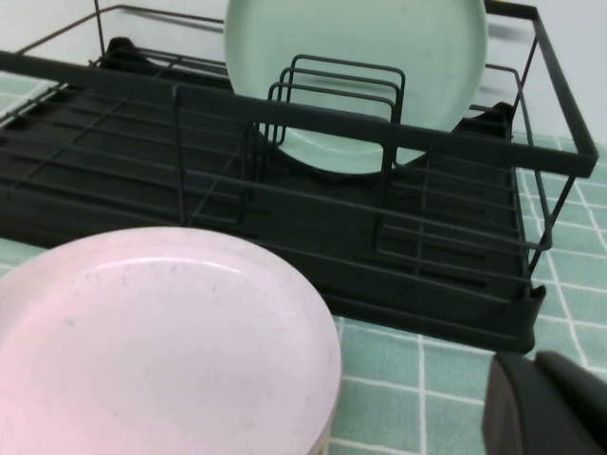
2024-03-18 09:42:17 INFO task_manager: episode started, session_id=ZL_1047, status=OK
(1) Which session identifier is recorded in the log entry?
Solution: The recorded session identifier is ZL_1047.
(2) Depth of the black dish rack located at 456,294 from the viewer, in cm? Return JSON.
Solution: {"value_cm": 35.8}
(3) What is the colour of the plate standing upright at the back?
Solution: Pale green
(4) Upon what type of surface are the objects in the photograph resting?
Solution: A tiled countertop
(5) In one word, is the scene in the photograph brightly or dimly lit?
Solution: Brightly
(6) i need the depth for the surface at 483,332
[cm] Return JSON.
Solution: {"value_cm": 33.4}
